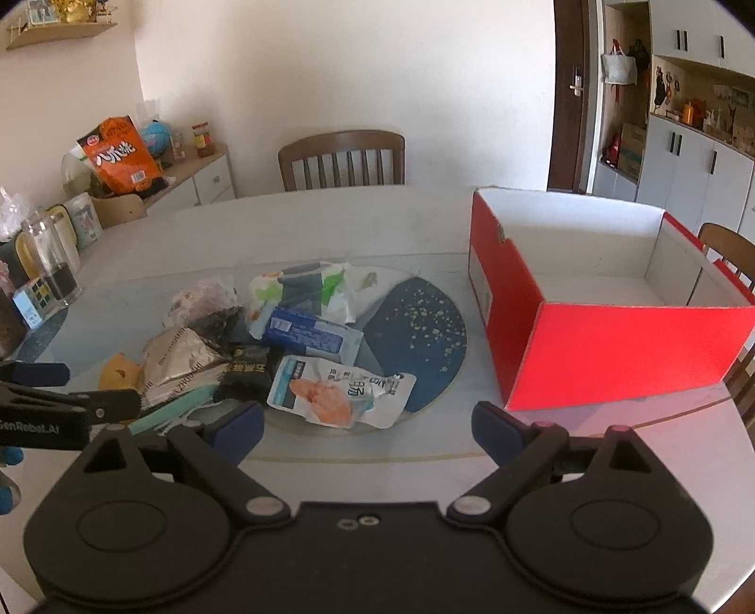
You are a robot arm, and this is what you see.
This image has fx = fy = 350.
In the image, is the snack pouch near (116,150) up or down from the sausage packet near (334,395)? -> up
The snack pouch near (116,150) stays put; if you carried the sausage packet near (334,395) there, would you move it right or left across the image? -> left
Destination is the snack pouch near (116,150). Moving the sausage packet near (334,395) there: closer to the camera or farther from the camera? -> farther
